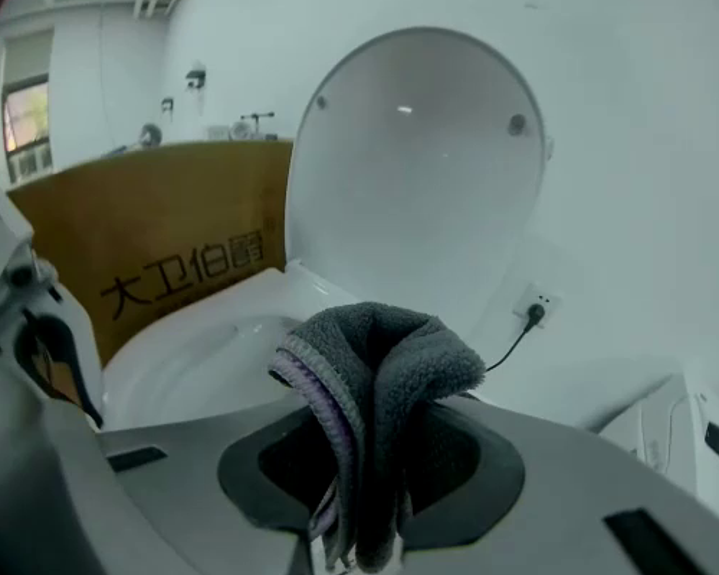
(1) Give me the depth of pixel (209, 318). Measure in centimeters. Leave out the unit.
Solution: 30.4
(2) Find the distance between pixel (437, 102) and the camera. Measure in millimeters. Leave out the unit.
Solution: 188
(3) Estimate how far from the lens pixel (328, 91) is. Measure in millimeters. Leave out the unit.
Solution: 252
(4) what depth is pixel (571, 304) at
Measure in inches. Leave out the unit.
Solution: 12.9
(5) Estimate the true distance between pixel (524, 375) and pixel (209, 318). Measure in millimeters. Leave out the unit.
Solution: 687
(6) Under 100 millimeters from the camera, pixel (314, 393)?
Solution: Yep.
